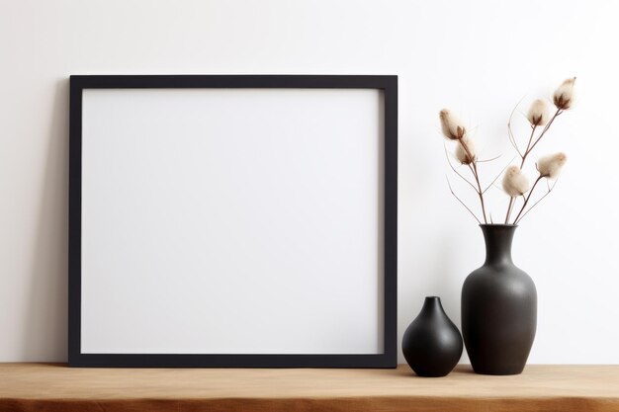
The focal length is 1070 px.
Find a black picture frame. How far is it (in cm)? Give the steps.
Location: (231, 81)
Edge pixels: (68, 250), (395, 188)
Size in pixels = √((395 − 68)² + (250 − 188)²) = 333 px
Real size ≈ 47.1 cm
Distance from the camera = focal length × real size / size in pixels = 1070 × 47.1 / 333 = 151.3 cm
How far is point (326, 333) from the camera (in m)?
1.53
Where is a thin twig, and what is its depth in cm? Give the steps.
Location: (476, 177)
Edge pixels: (461, 139), (486, 223)
Size in pixels = √((486 − 461)² + (223 − 139)²) = 88 px
Real size ≈ 12.6 cm
Distance from the camera = focal length × real size / size in pixels = 1070 × 12.6 / 88 = 153.2 cm
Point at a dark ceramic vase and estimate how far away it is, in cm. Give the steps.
Location: (497, 307)
Edge pixels: (497, 224), (499, 372)
Size in pixels = √((499 − 497)² + (372 − 224)²) = 148 px
Real size ≈ 20.1 cm
Distance from the camera = focal length × real size / size in pixels = 1070 × 20.1 / 148 = 145.3 cm
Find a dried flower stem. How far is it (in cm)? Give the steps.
Location: (524, 158)
Edge pixels: (514, 223), (557, 109)
Size in pixels = √((557 − 514)² + (223 − 109)²) = 122 px
Real size ≈ 17.7 cm
Distance from the camera = focal length × real size / size in pixels = 1070 × 17.7 / 122 = 155.2 cm
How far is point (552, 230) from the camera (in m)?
1.56
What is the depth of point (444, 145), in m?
1.55
